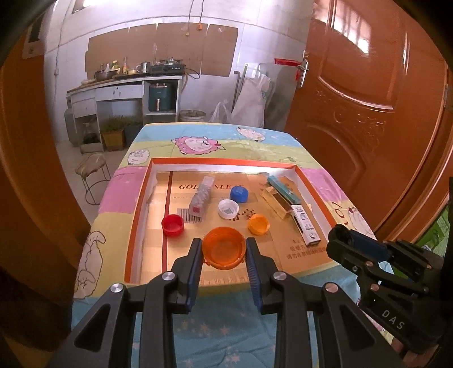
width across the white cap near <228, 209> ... 3.2 cm
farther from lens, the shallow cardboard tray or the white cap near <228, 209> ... The white cap
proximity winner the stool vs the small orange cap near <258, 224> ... The small orange cap
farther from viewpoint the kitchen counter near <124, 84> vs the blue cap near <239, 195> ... The kitchen counter
